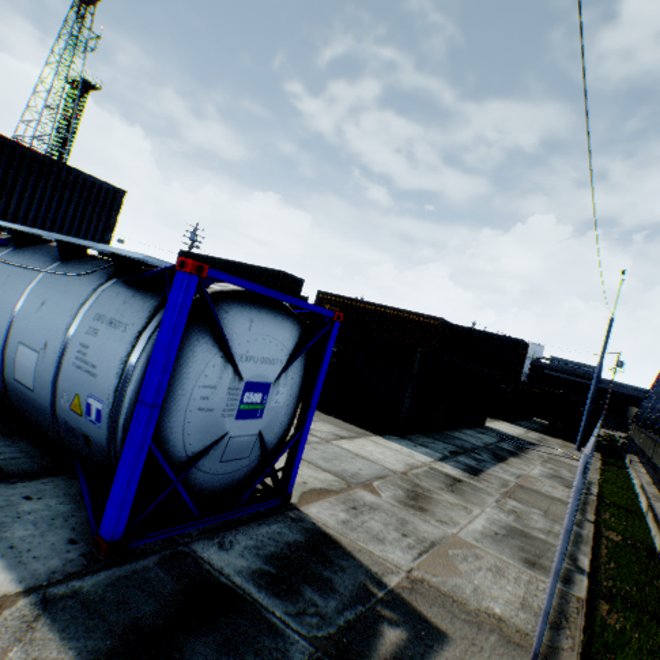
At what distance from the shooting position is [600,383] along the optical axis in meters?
66.0

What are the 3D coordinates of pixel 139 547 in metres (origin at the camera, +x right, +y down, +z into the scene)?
(-1.97, 2.27, 4.71)

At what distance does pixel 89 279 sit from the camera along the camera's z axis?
19.5 ft

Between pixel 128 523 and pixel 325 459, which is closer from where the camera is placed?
pixel 128 523

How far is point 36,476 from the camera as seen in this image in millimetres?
5613

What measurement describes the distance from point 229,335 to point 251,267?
96.2 ft

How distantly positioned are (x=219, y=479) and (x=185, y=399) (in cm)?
137

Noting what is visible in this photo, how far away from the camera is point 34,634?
3.34 m

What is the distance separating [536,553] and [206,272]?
7.14 m

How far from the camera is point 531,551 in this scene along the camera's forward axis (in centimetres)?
739

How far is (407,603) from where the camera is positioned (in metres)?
4.93

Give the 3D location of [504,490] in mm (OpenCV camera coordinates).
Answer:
(4458, 4090, 10970)

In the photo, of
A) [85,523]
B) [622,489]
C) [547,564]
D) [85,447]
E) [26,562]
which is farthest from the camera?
[622,489]

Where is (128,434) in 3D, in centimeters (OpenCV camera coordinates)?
(-202, 106, 454)

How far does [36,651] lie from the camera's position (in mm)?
3213

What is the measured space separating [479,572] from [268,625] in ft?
11.4

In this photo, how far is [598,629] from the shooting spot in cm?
558

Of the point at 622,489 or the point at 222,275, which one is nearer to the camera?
the point at 222,275

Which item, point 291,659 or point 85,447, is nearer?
point 291,659

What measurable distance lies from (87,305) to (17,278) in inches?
81.6

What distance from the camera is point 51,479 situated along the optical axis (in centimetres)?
564

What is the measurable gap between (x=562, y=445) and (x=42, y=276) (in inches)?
1028

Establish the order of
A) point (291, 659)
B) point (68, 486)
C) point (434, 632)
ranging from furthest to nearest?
point (68, 486) → point (434, 632) → point (291, 659)
